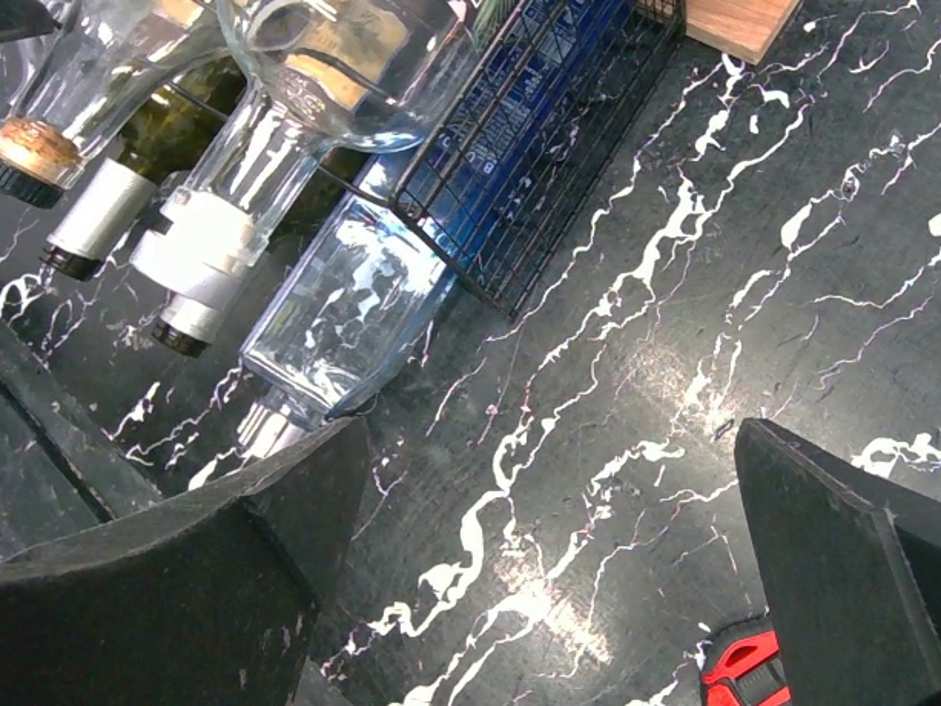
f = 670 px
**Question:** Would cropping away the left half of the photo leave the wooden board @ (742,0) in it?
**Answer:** Yes

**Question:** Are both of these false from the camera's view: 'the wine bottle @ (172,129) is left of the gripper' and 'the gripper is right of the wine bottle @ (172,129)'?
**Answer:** No

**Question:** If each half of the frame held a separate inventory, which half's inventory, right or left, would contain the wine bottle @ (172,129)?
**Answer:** Left

